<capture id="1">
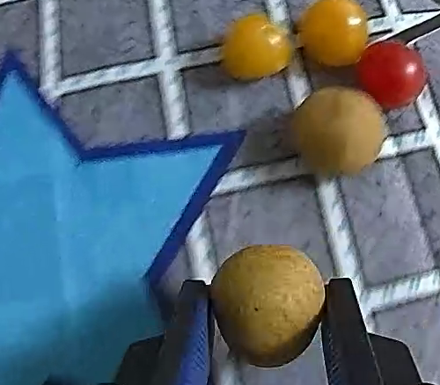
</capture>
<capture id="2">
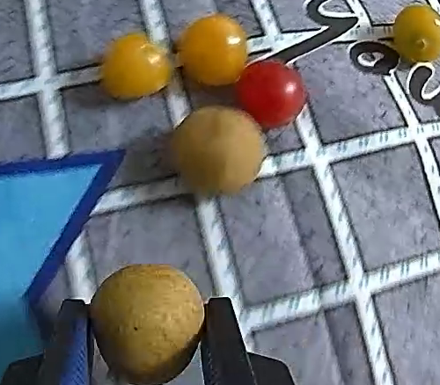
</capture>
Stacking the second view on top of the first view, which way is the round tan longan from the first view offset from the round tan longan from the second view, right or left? right
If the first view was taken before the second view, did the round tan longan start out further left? no
